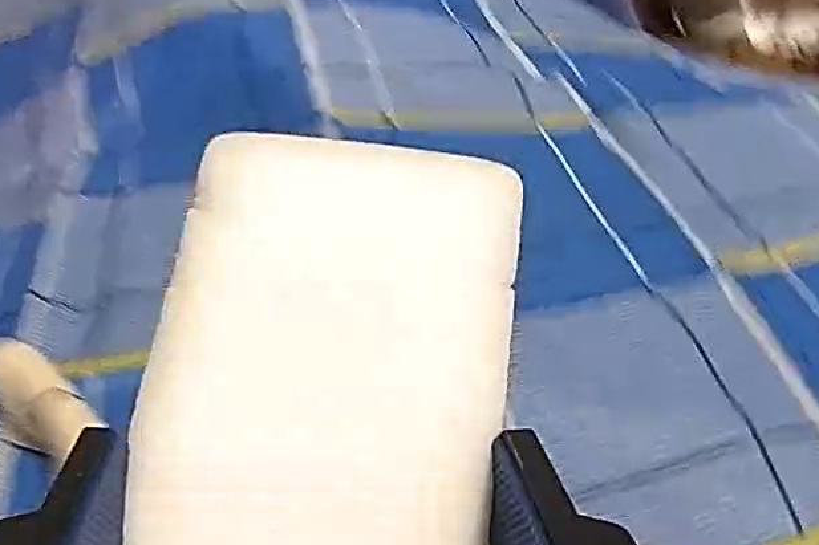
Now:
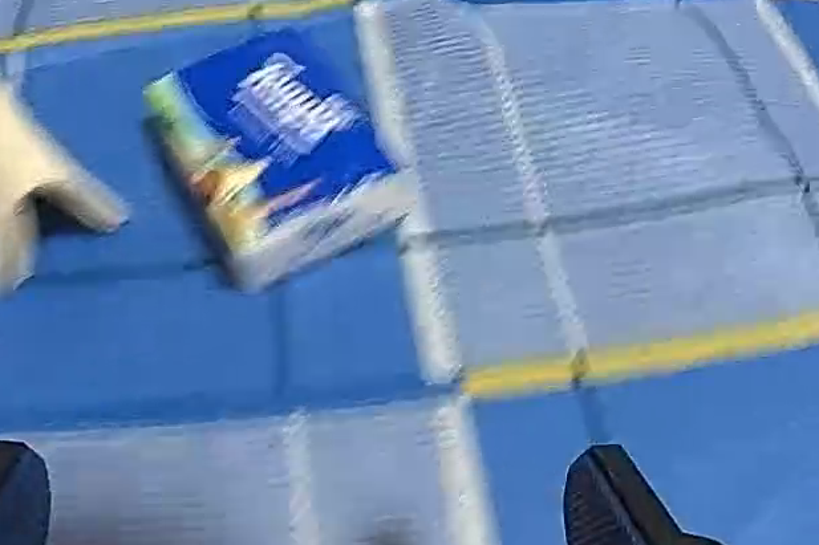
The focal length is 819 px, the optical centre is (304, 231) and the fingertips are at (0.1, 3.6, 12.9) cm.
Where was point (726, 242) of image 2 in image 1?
[691, 498]
